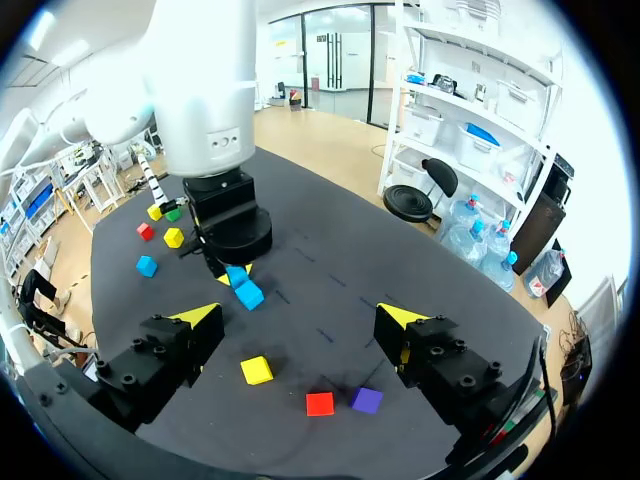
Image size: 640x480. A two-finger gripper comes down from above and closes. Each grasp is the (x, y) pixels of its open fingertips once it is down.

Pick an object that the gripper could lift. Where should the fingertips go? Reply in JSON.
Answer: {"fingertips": [[140, 282], [160, 257]]}

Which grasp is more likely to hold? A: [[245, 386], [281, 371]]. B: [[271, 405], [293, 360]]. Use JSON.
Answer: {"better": "A", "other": "slips"}

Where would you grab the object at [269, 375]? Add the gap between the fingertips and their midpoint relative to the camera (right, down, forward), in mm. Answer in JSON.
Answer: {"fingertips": [[241, 378], [278, 366]], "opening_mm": 54, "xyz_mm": [-61, 185, 230]}

